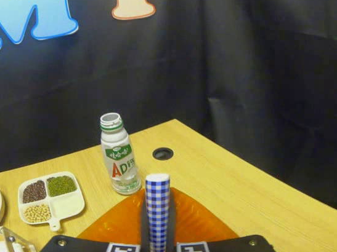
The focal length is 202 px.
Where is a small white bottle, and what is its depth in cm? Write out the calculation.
Pixel: (119, 153)
Opposite edges: (103, 158), (133, 149)
Span in the image = √((133 − 103)² + (158 − 149)²) = 31 px
Physical span ≈ 5.2 cm
Distance = focal length × physical span / span in the image = 202 × 5.2 / 31 = 33.9 cm
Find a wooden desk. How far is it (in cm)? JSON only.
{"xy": [268, 202], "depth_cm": 31.4}
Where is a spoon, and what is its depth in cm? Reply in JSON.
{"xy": [157, 217], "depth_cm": 9.9}
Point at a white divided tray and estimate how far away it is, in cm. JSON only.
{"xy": [70, 203], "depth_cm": 33.2}
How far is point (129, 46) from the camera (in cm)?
65.9
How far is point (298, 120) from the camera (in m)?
0.604
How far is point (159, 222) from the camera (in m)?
0.098
